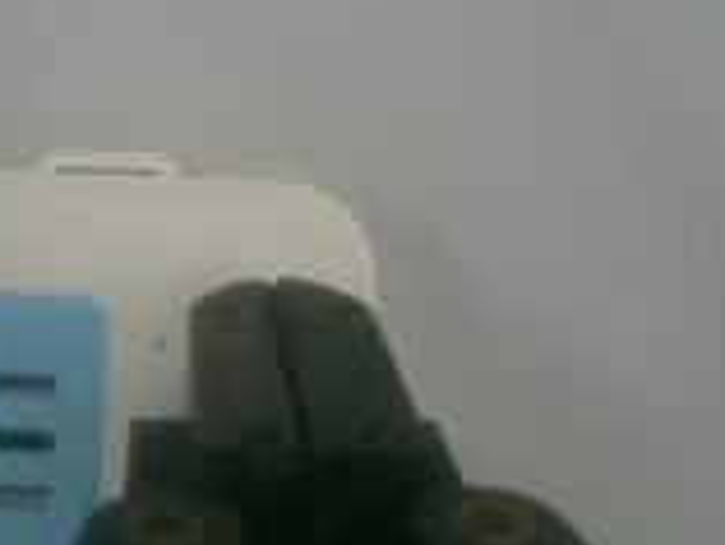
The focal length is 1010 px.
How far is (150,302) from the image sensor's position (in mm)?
115

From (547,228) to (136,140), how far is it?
6.2 cm

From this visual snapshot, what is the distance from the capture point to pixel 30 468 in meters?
0.110

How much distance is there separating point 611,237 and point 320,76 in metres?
0.049

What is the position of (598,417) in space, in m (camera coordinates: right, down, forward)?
(0.033, 0.021, 0.152)

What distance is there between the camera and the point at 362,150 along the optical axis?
153mm

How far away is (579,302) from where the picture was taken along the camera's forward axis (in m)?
0.154

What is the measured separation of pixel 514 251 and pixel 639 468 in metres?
0.036

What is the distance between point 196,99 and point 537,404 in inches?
2.64

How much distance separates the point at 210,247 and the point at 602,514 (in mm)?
72

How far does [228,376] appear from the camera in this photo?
0.083 metres

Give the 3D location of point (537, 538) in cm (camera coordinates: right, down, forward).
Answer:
(1.2, 1.8, 7.2)

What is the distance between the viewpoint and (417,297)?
0.151 meters

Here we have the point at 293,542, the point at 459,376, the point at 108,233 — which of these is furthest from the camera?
the point at 459,376

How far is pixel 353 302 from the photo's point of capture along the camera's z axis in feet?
0.325

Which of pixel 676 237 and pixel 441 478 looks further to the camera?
pixel 676 237

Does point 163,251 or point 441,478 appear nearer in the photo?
point 441,478

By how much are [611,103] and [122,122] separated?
73mm

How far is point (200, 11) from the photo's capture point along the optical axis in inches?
5.98

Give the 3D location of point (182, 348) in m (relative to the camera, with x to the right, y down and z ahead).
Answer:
(-0.021, 0.009, 0.115)

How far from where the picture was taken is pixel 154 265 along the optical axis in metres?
0.116

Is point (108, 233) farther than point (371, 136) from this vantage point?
No

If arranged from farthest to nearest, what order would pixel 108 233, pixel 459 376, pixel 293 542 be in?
pixel 459 376 → pixel 108 233 → pixel 293 542
